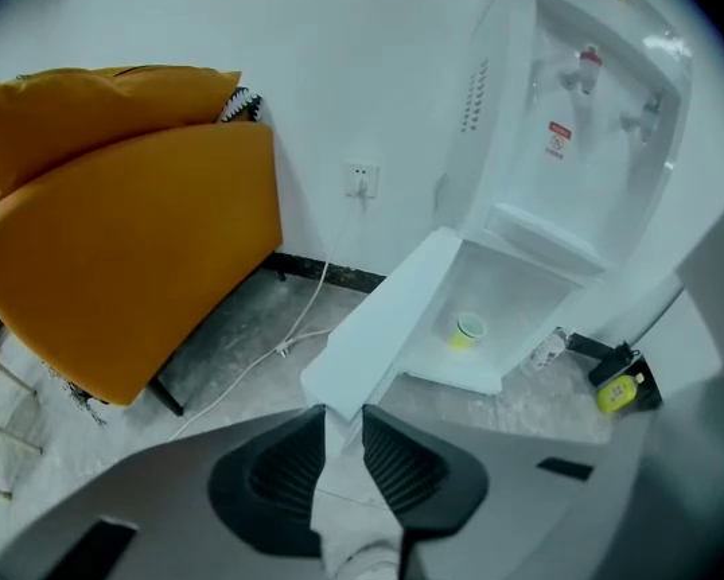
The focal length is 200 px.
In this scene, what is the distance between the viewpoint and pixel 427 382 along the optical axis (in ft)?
1.667

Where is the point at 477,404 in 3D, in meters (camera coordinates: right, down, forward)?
(0.324, 0.307, 0.477)

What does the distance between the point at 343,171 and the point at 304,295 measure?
1.415 feet

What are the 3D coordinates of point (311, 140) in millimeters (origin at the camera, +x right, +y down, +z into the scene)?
(-126, -408, 476)

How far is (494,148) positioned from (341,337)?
0.269 meters

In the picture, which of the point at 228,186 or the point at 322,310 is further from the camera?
the point at 322,310

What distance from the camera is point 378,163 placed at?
0.485 meters

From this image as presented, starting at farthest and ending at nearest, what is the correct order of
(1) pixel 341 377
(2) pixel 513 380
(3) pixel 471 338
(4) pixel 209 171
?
1. (2) pixel 513 380
2. (3) pixel 471 338
3. (4) pixel 209 171
4. (1) pixel 341 377

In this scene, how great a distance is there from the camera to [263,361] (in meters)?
0.495

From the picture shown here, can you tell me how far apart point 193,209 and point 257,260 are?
0.275 meters

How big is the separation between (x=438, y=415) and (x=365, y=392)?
468mm

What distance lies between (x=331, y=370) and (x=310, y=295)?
2.089 feet

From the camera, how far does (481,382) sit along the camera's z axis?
1.564 ft

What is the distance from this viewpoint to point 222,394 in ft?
1.309

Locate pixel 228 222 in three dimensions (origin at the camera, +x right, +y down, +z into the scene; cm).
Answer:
(-31.6, -16.8, 41.8)

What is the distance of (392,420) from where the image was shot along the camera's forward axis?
8.0 cm

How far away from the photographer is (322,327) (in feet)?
2.032

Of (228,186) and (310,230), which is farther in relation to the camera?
(310,230)

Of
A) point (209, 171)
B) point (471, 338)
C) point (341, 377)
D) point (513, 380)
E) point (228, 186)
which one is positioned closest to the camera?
point (341, 377)

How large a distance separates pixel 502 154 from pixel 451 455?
29.4 centimetres

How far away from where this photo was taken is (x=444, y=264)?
0.629ft

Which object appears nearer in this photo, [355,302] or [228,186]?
[228,186]

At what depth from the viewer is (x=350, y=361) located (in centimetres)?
11.6
